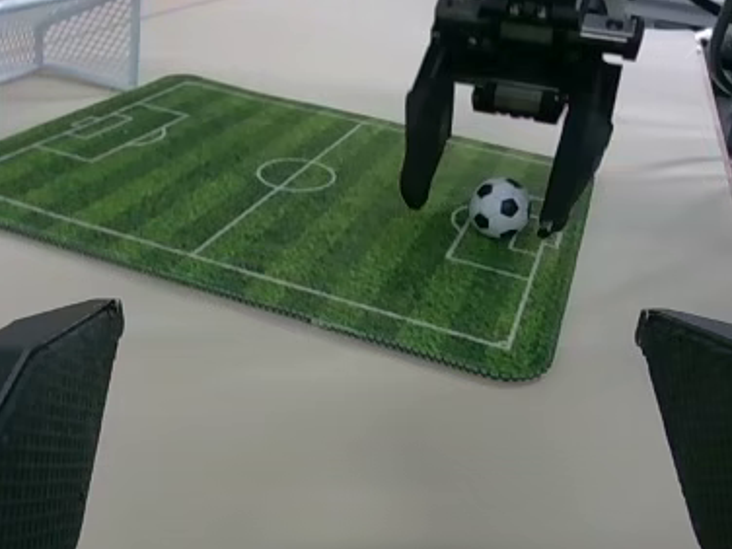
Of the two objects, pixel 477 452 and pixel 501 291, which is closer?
pixel 477 452

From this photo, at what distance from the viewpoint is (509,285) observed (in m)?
0.25

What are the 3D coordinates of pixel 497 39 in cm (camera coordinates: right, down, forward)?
(4.6, -8.2, 27.2)

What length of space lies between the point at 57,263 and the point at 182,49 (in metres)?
0.27

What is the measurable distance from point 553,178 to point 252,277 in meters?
0.11

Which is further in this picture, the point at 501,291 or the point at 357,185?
the point at 357,185

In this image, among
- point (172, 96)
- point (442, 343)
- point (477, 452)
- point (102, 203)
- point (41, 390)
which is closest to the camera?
point (41, 390)

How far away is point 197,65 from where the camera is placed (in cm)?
43.7

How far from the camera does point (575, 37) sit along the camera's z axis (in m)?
0.26

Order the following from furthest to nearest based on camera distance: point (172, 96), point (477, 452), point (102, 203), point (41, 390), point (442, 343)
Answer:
point (172, 96), point (102, 203), point (442, 343), point (477, 452), point (41, 390)

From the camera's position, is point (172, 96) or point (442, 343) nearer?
point (442, 343)

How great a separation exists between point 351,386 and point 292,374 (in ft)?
0.05

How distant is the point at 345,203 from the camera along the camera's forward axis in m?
0.29

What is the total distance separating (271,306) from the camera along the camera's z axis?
220 millimetres

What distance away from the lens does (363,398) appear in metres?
0.19

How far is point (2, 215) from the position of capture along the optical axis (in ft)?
0.82

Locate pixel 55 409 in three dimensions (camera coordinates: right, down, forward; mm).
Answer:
(-31, 14, 76)

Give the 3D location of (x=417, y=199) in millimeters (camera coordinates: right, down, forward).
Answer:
(19, -28, 288)

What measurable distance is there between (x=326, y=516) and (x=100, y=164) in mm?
193

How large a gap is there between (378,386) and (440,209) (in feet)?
0.38

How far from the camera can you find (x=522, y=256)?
0.878 ft

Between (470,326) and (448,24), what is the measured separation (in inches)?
4.57

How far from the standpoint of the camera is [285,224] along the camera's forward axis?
0.872 ft
